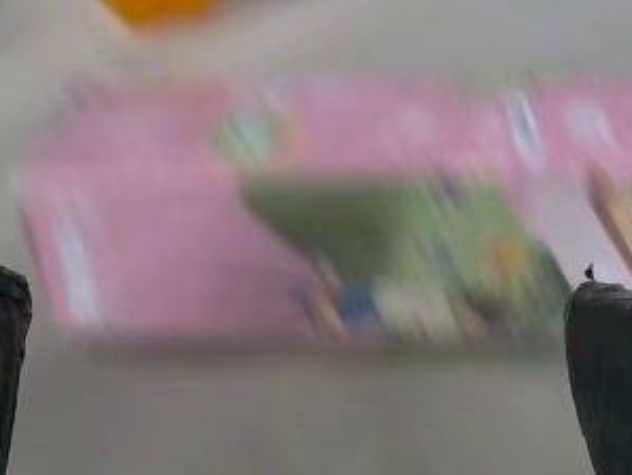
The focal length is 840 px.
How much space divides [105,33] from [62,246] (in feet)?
0.606

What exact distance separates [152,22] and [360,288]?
203 mm

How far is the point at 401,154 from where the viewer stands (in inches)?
7.97

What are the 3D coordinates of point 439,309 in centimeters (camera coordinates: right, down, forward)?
(3.0, 1.8, 21.2)

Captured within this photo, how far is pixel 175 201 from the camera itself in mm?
205

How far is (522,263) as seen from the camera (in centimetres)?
20.3

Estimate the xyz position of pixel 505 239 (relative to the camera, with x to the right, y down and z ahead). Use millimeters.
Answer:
(43, 1, 200)

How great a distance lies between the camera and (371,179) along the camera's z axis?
19.8cm

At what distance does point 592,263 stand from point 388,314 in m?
0.049

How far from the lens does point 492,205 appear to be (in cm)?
19.7

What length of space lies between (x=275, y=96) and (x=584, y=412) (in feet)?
0.464

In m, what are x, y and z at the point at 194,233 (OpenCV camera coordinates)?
(-0.030, -0.001, 0.208)

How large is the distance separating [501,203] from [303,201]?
45mm

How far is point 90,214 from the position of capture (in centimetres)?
20.9

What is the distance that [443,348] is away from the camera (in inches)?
8.62

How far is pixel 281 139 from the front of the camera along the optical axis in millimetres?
211

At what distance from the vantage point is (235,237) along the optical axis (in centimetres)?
20.7
